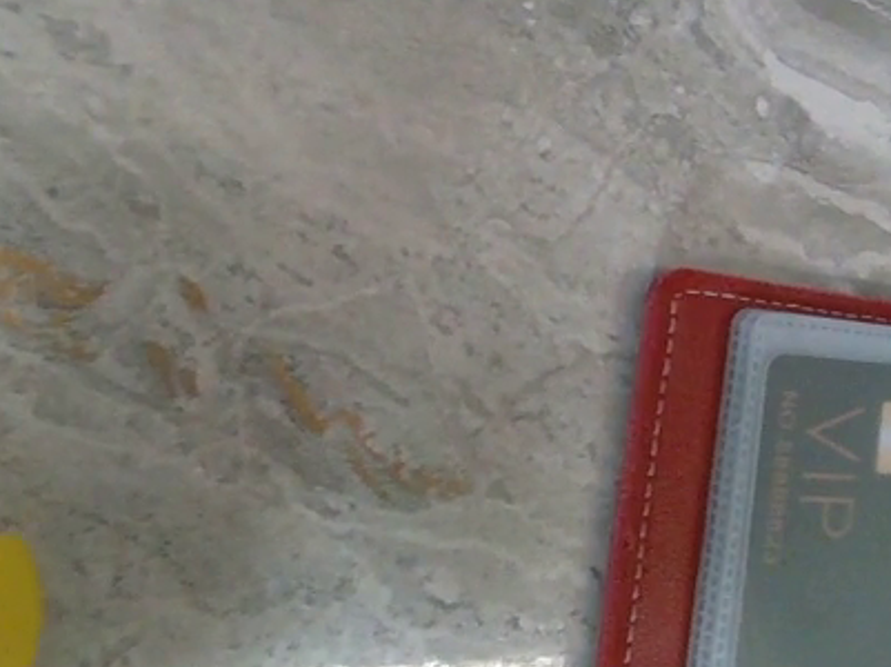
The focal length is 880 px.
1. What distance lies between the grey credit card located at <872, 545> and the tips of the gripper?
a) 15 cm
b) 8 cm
b
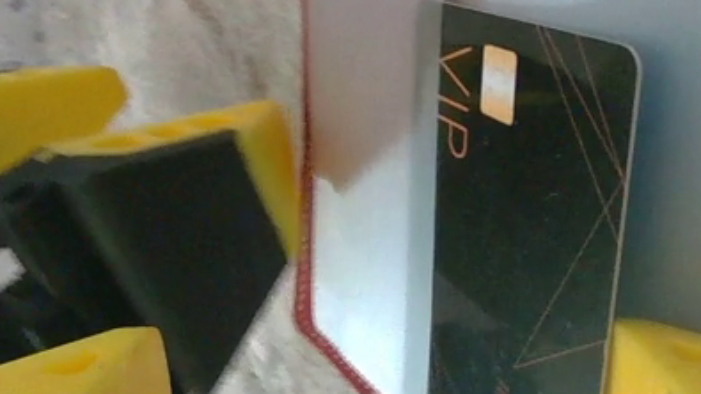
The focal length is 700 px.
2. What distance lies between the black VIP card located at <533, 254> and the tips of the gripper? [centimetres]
3 cm
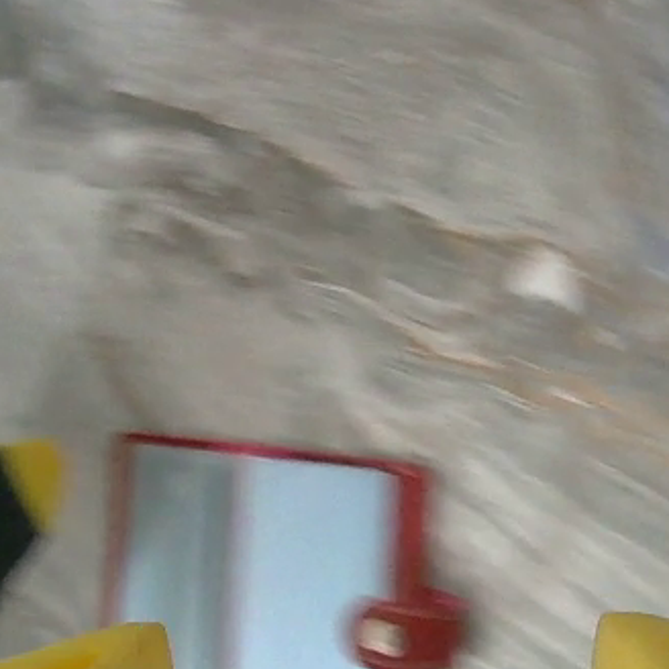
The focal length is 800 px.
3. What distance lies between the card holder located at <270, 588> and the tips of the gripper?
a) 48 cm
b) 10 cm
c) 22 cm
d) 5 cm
c
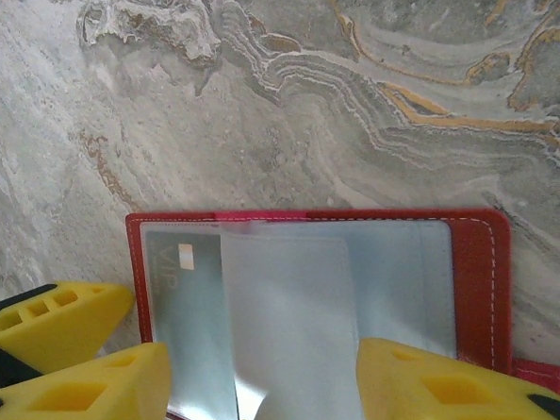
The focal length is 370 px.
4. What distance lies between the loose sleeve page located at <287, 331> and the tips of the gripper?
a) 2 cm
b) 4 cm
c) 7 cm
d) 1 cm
b
